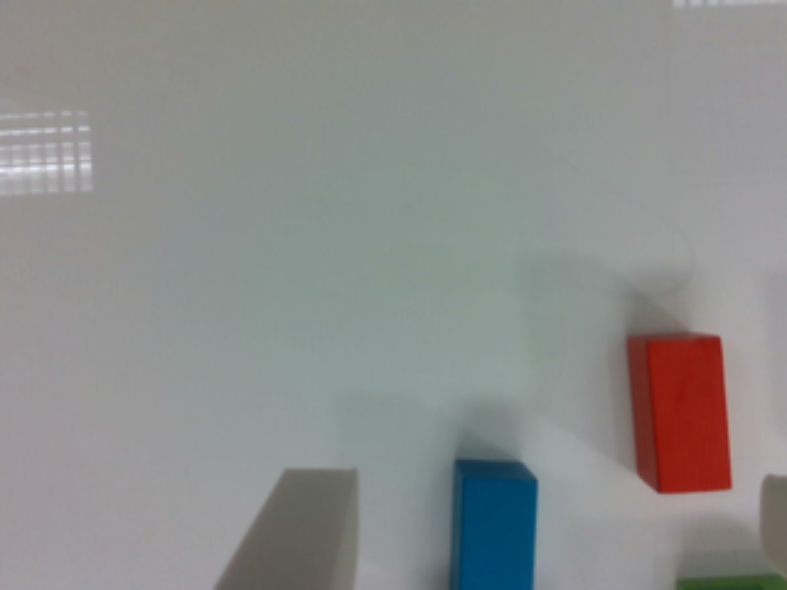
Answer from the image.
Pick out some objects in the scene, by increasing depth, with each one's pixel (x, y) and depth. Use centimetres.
1. red block: [677, 379]; 28.8 cm
2. blue block: [495, 502]; 29.1 cm

